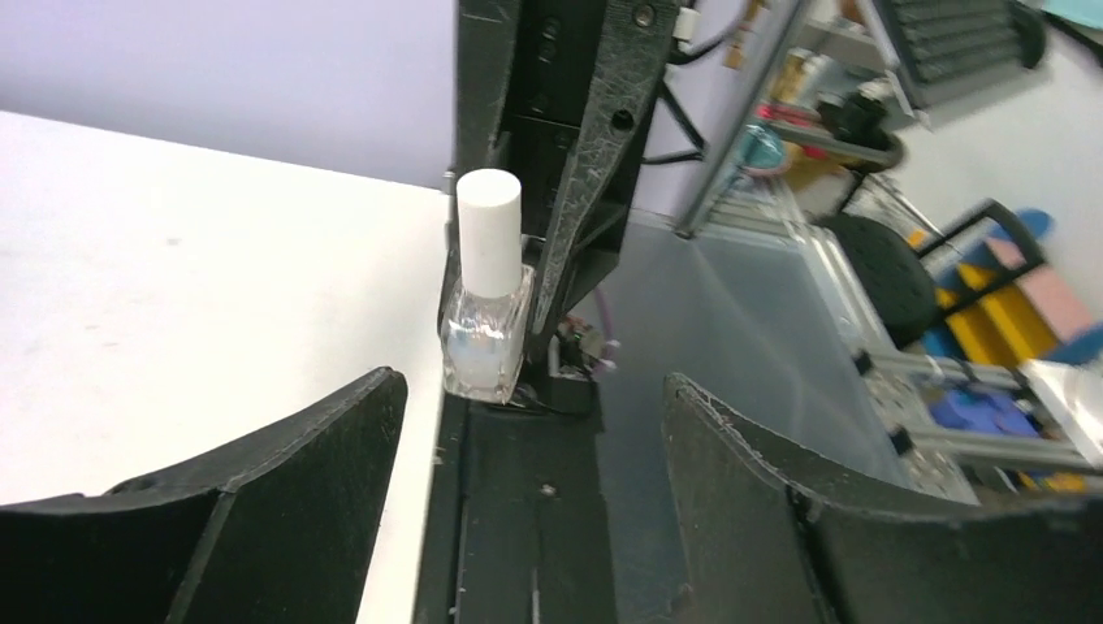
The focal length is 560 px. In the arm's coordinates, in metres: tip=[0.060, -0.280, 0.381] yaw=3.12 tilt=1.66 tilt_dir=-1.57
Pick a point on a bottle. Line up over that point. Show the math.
Bottle: pixel (484, 319)
Where the gripper would land: below the image
Offset right in the image ≈ -0.014 m
Offset up in the image ≈ 0.016 m
Image right, in the arm's axes = (cos(yaw), sin(yaw)) = (cos(3.12), sin(3.12)) = (-1.000, 0.022)
Image up, in the arm's axes = (-sin(yaw), cos(yaw)) = (-0.022, -1.000)
Move = offset right × image right + offset up × image up = -0.014 × (-1.000, 0.022) + 0.016 × (-0.022, -1.000) = (0.014, -0.016) m
Target = tip + move = (0.060, -0.280) + (0.014, -0.016) = (0.074, -0.296) m
Length of the move = √(0.014² + (-0.016)²) = 0.021 m
Lined up before moving (within 0.02 m)? 0.021 ≥ 0.02, so no
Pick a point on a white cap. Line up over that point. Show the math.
White cap: pixel (488, 187)
Where the gripper would land: below the image
Offset right in the image ≈ -0.020 m
Offset up in the image ≈ 0.023 m
Image right, in the arm's axes = (cos(yaw), sin(yaw)) = (cos(3.12), sin(3.12)) = (-1.000, 0.022)
Image up, in the arm's axes = (-sin(yaw), cos(yaw)) = (-0.022, -1.000)
Move = offset right × image right + offset up × image up = -0.020 × (-1.000, 0.022) + 0.023 × (-0.022, -1.000) = (0.019, -0.023) m
Target = tip + move = (0.060, -0.280) + (0.019, -0.023) = (0.079, -0.303) m
Length of the move = √(0.019² + (-0.023)²) = 0.030 m
Lined up before moving (within 0.02 m)? 0.030 ≥ 0.02, so no
